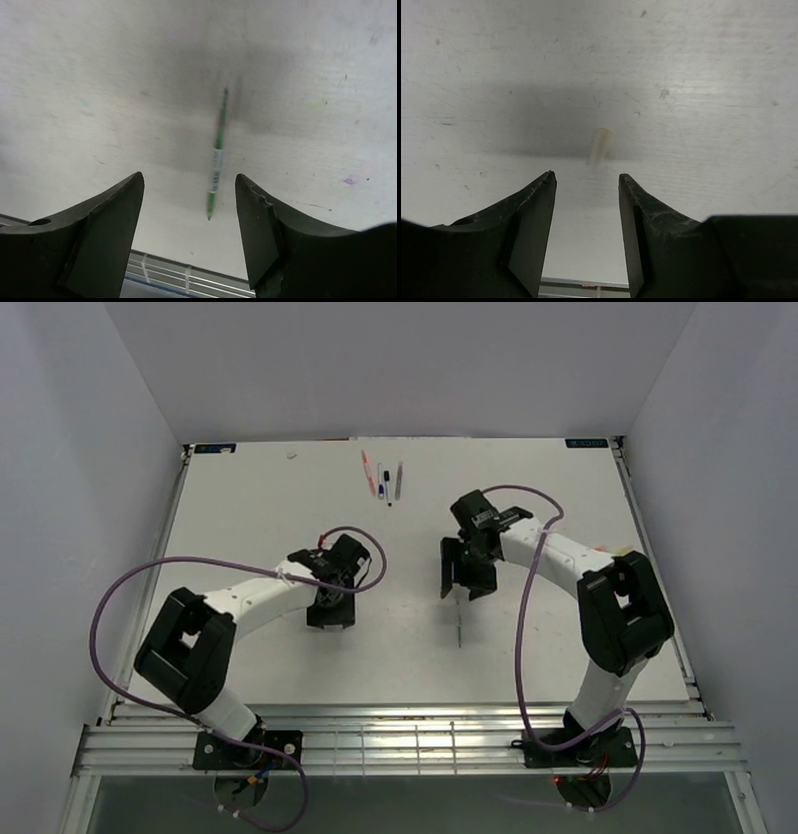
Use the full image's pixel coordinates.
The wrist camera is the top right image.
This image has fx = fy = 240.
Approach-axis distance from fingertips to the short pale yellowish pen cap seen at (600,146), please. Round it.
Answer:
1 inch
